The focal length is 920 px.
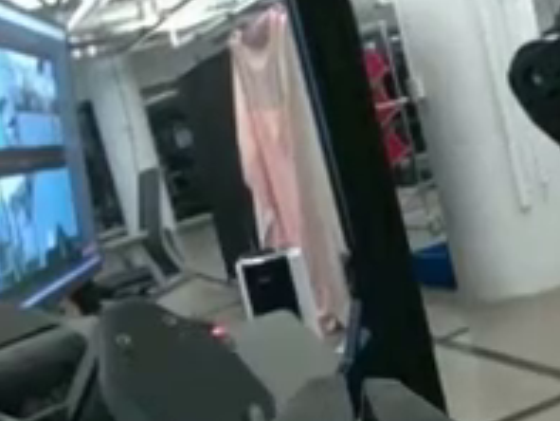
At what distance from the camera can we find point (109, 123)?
4.945m

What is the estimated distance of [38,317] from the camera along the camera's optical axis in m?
0.456

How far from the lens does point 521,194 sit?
4.402 meters

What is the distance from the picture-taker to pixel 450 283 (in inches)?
188.65

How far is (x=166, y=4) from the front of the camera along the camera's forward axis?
193.91 inches

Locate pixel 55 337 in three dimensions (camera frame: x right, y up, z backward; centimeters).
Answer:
(-10.7, -6.0, -43.4)

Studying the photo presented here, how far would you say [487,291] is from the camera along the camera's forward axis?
4.553 metres

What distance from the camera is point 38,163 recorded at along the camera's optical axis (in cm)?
123.6

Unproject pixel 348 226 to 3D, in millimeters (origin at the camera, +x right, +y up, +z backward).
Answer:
(47, -12, -650)

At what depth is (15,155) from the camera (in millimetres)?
1148

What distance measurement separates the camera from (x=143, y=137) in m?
4.974
